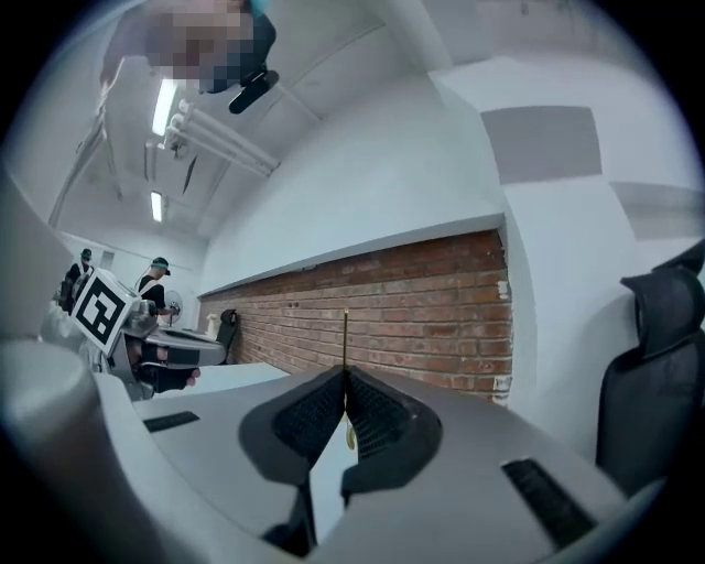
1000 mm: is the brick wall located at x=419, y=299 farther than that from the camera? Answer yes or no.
No
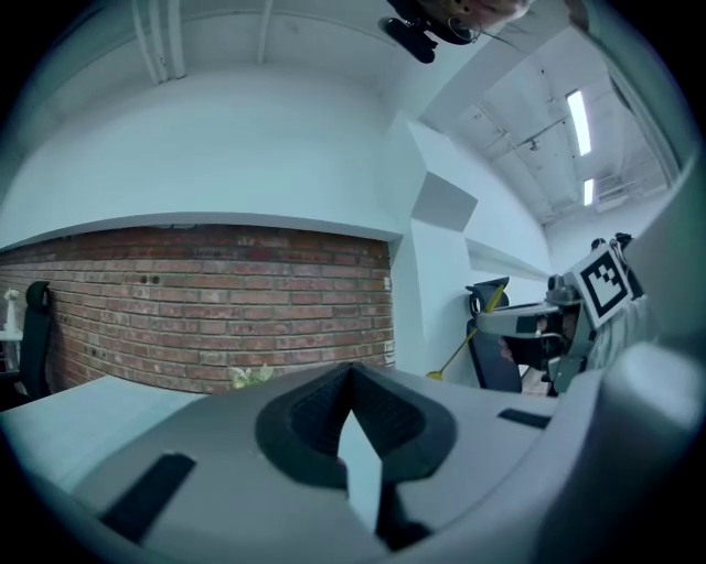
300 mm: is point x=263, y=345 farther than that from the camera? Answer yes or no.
Yes
